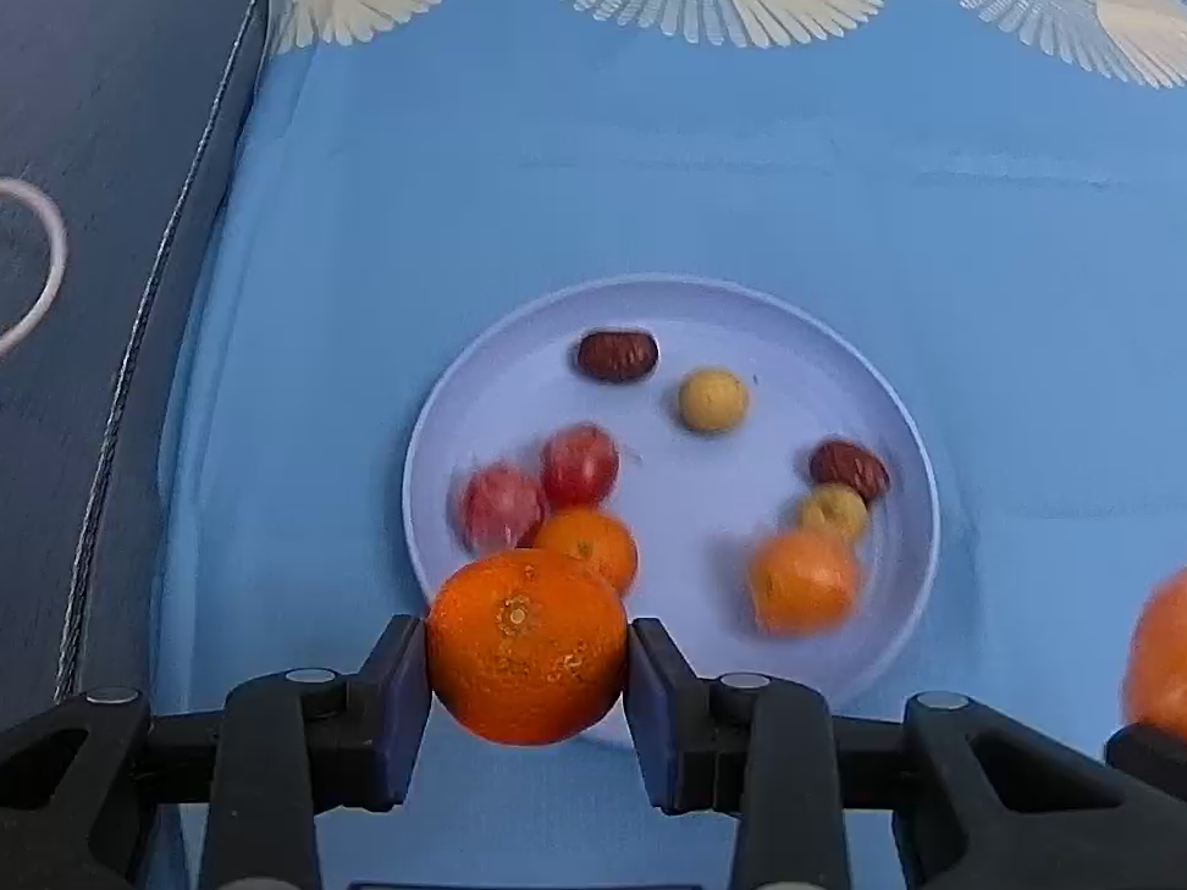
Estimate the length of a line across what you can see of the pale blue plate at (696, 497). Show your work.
Real size ≈ 20.5 cm
Edges: (429, 396), (937, 542)
Apparent size = √((937 − 429)² + (542 − 396)²) = 529 px
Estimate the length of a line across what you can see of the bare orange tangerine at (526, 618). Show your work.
Real size ≈ 3.1 cm
Edges: (526, 549), (526, 745)
Apparent size = 745 − 549 = 196 px
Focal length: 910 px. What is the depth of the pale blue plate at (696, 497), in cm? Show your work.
Distance = focal length × real size / apparent size = 910 × 20.5 / 529 = 35.3 cm
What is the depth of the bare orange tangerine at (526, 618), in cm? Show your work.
Distance = focal length × real size / apparent size = 910 × 3.1 / 196 = 14.4 cm
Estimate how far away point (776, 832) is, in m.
0.070
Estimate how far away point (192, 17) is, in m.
0.425
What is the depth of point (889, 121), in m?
0.490
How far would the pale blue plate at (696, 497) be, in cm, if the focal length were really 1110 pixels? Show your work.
Distance = focal length × real size / apparent size = 1110 × 20.5 / 529 = 43.0 cm
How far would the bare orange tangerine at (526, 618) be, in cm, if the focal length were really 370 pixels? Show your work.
Distance = focal length × real size / apparent size = 370 × 3.1 / 196 = 5.9 cm
